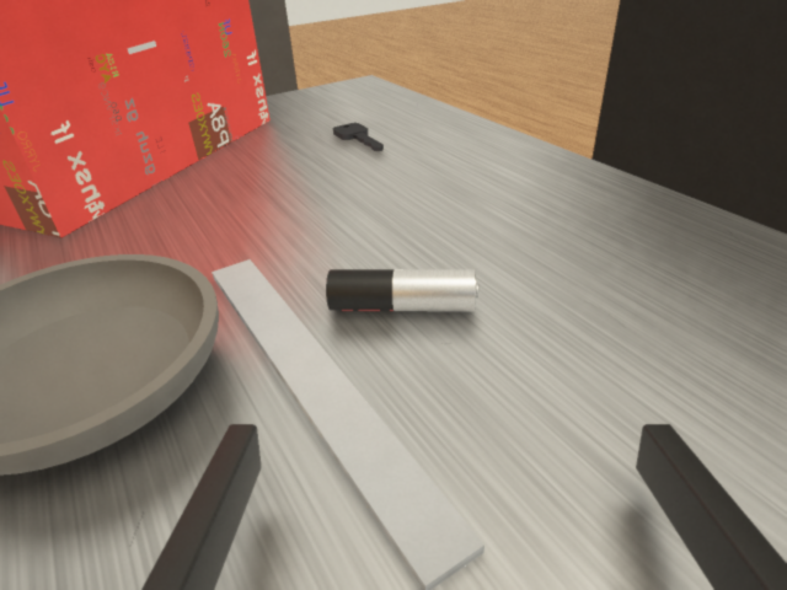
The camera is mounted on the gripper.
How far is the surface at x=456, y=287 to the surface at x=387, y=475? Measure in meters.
0.069 m
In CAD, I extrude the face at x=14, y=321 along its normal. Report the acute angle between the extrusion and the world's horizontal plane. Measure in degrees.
40°
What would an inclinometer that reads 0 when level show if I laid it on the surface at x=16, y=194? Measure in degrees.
90°
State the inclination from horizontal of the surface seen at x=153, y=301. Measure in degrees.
39°
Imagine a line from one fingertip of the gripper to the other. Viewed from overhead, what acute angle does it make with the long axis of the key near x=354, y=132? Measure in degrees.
58°
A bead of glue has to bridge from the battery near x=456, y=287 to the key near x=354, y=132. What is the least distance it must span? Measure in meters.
0.140 m
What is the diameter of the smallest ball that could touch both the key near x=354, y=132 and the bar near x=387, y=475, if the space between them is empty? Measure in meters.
0.128 m
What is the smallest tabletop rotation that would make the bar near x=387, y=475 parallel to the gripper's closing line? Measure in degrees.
57°
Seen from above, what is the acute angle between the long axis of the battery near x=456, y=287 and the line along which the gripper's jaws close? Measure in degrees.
3°
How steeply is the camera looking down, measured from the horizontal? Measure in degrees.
36°
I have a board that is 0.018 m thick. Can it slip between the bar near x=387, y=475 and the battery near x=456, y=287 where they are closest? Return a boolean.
False
